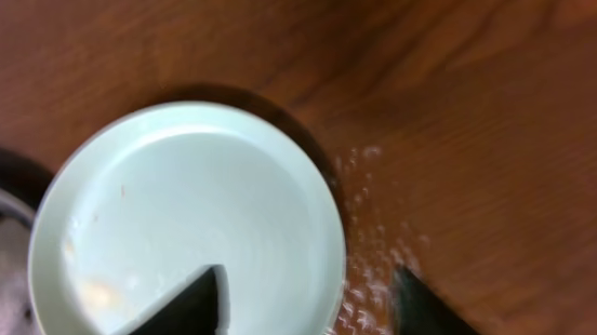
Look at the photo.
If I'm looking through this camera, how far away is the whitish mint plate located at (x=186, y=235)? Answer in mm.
Somewhere near 238 millimeters.
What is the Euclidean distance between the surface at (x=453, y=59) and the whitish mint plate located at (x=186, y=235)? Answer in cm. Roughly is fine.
It comes to 21 centimeters.
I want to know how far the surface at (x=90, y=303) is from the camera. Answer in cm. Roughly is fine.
About 24 centimeters from the camera.
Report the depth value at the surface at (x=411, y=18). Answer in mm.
Roughly 226 millimeters.
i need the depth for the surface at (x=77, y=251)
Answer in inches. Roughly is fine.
The camera is 10 inches from the surface at (x=77, y=251).
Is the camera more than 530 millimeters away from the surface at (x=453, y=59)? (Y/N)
N
